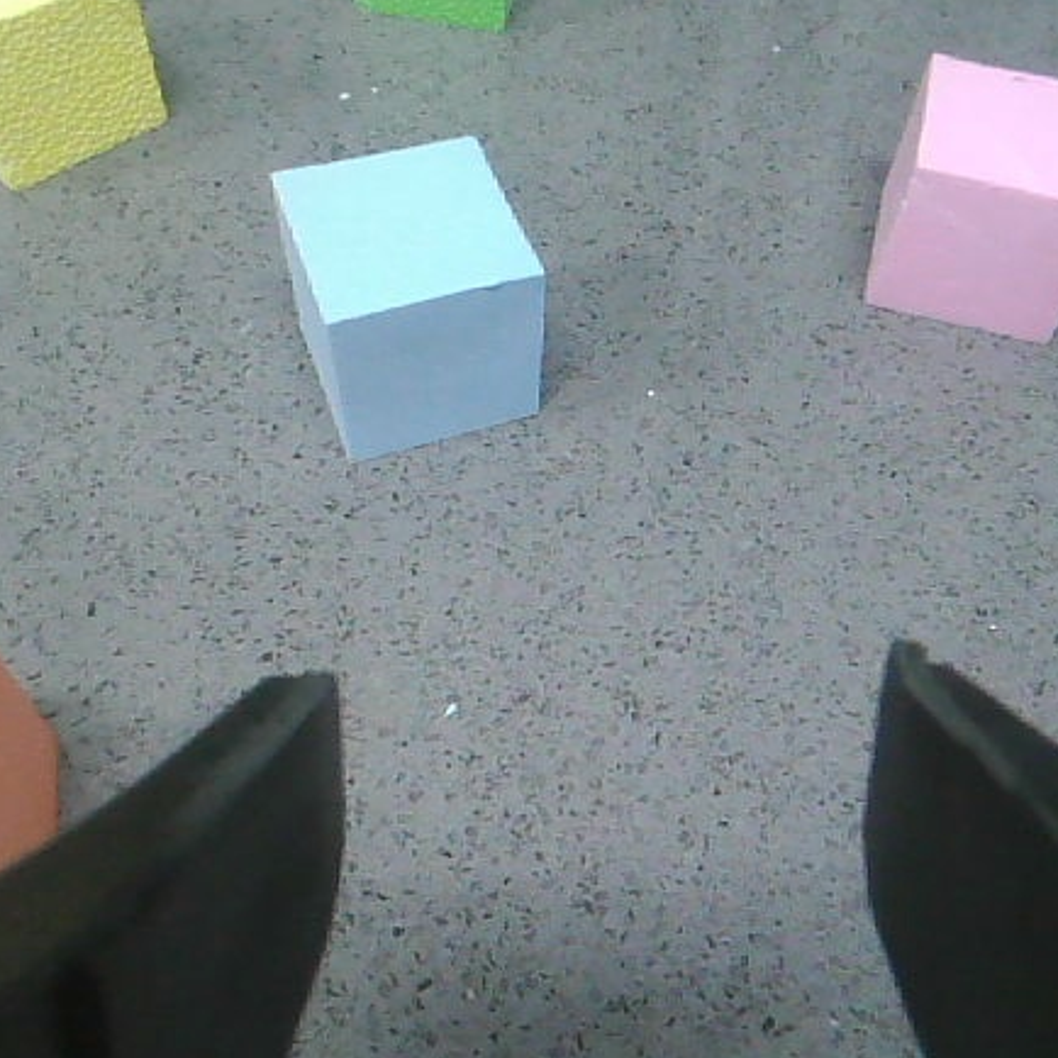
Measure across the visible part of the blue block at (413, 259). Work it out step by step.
Physical span ~ 8.3 cm
Edge pixels: (390, 152), (452, 436)
Apparent span = sqrt((452 - 390)**2 + (436 - 152)**2) = 291 px
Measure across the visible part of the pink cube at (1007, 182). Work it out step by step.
Physical span ~ 8.1 cm
Edge pixels: (976, 325), (1031, 76)
Apparent span = sqrt((1031 - 976)**2 + (325 - 76)**2) = 255 px
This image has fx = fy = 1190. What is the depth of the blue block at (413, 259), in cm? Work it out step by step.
Distance = focal length * physical span / apparent span = 1190 * 8.3 / 291 = 33.9 cm
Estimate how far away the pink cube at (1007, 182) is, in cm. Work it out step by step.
Distance = focal length * physical span / apparent span = 1190 * 8.1 / 255 = 37.8 cm
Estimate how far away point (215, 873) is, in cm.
8.6
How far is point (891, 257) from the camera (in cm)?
38.9
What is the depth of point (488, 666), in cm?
31.6
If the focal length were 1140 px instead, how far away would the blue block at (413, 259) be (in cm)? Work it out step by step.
Distance = focal length * physical span / apparent span = 1140 * 8.3 / 291 = 32.5 cm
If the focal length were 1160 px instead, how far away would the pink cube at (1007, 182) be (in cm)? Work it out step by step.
Distance = focal length * physical span / apparent span = 1160 * 8.1 / 255 = 36.8 cm
